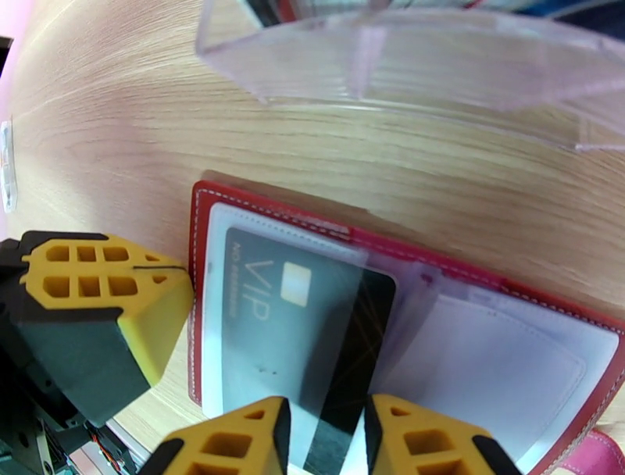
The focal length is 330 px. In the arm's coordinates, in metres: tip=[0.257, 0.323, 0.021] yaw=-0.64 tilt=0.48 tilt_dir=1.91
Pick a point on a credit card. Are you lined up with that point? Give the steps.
Credit card: at (293, 328)
Spot straight below the gripper: (335, 402)
Offset right in the image: about -0.015 m
Offset up in the image: about 0.023 m
Image right, in the arm's axes = (cos(yaw), sin(yaw)) = (cos(-0.64), sin(-0.64)) = (0.802, -0.597)
Image up, in the arm's axes = (-sin(yaw), cos(yaw)) = (0.597, 0.802)
Move = offset right * image right + offset up * image up = -0.015 * (0.802, -0.597) + 0.023 * (0.597, 0.802) = (0.002, 0.027) m
Target = tip + move = (0.257, 0.323) + (0.002, 0.027) = (0.259, 0.350) m
Length of the move = sqrt(0.002^2 + 0.027^2) = 0.027 m
Lined up (within 0.02 m)? 0.027 >= 0.02, so no
